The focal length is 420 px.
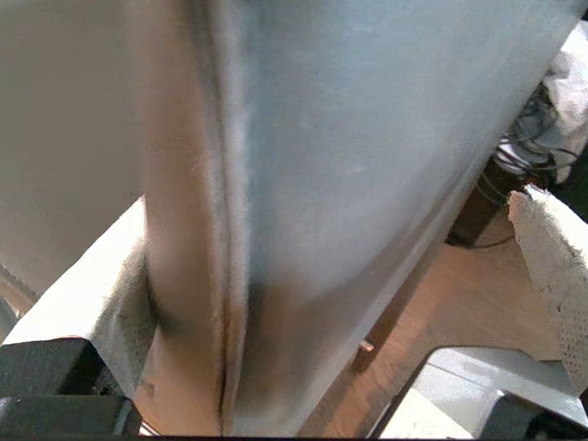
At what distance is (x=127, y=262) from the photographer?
0.093m

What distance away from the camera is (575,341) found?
90mm

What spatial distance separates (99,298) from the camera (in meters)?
0.084

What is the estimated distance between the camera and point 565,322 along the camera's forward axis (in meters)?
0.094
